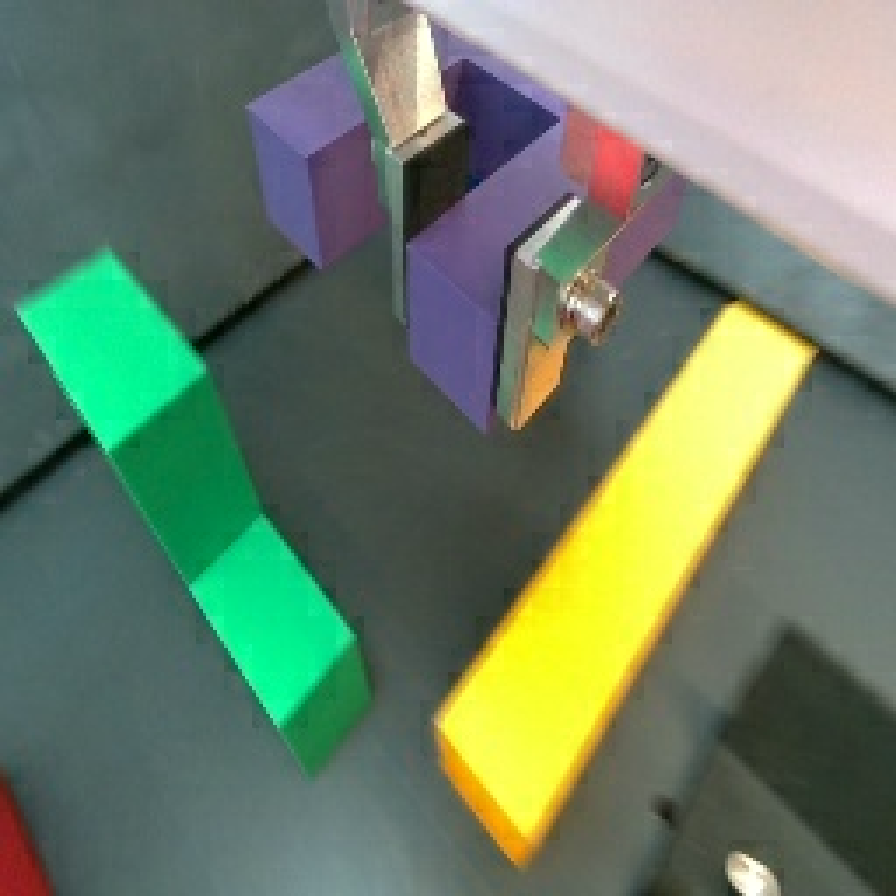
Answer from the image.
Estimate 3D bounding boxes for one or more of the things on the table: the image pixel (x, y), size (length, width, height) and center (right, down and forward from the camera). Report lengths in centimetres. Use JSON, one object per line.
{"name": "green zigzag block", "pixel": [152, 404], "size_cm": [11.1, 3.0, 10.0], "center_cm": [-7.8, 2.2, 18.3]}

